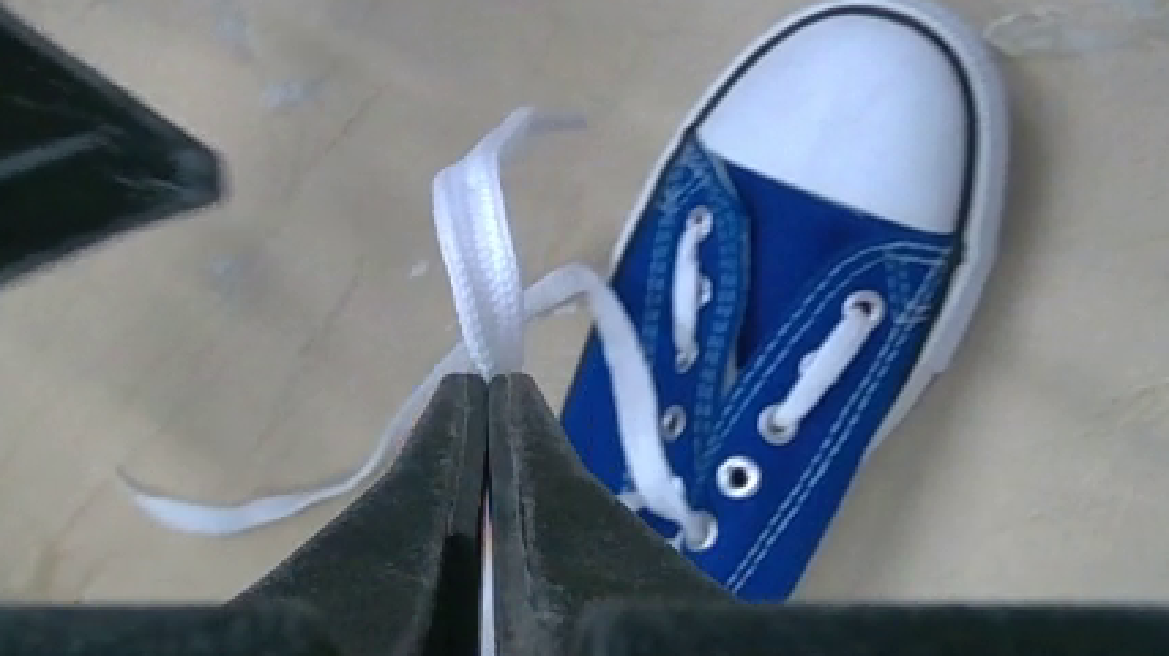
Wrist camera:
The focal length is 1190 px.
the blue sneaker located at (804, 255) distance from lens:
11.3 inches
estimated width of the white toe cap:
2.3 inches
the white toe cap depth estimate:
11.3 inches
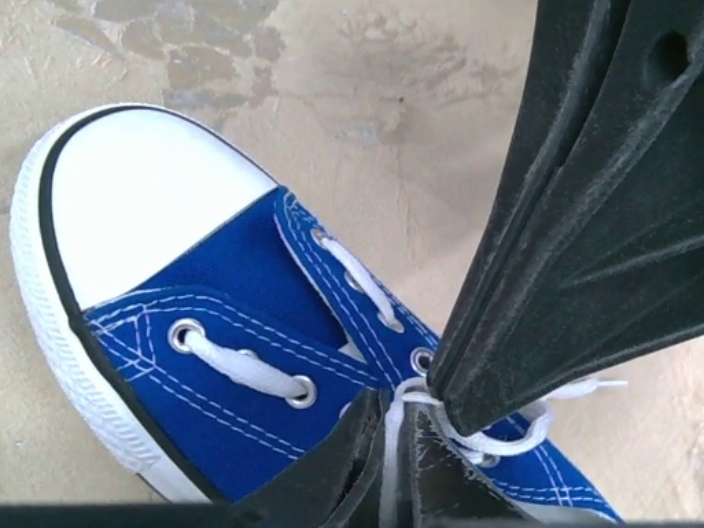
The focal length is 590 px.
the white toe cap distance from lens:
6.5 inches
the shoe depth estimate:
6.3 inches
